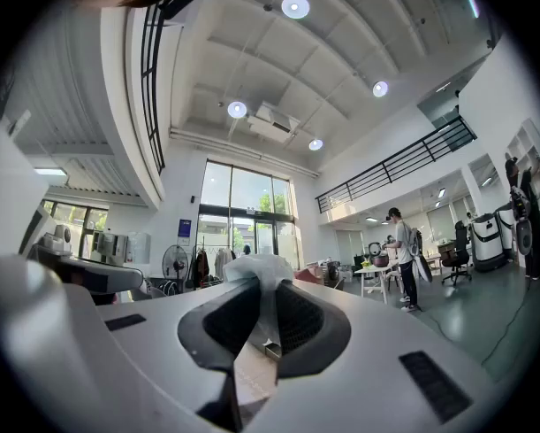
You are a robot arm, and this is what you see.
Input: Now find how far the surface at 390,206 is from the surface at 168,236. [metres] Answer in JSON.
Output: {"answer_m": 6.56}
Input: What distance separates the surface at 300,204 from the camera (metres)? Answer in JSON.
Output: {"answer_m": 5.23}
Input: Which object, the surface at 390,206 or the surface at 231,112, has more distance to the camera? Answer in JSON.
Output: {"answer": "surface at 390,206"}
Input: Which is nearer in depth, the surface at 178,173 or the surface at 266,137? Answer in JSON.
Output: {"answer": "surface at 178,173"}
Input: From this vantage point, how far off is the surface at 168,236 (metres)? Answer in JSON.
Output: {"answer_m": 2.79}
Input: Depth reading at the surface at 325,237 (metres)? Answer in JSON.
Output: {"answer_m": 5.35}
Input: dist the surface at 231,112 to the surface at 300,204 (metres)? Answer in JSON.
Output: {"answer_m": 3.97}
